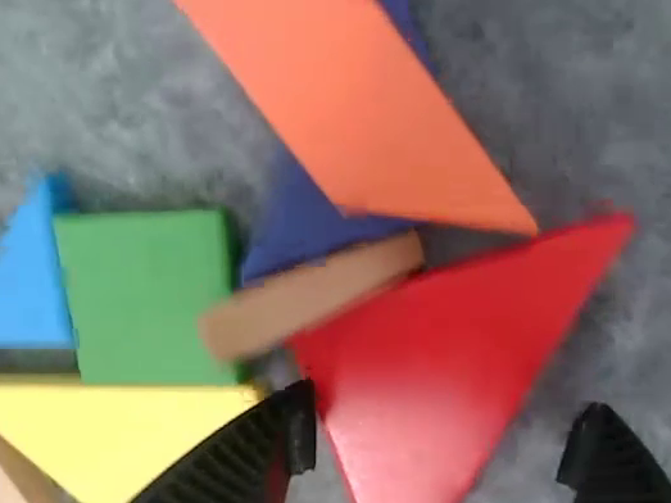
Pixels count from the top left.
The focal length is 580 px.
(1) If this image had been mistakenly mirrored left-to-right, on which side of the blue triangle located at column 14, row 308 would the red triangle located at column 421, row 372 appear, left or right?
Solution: left
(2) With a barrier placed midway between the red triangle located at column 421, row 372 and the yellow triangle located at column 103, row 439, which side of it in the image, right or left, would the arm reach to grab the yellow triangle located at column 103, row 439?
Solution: left
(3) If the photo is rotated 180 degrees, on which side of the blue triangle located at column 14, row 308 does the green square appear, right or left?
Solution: left
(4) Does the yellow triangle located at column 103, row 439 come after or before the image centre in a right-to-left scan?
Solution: after
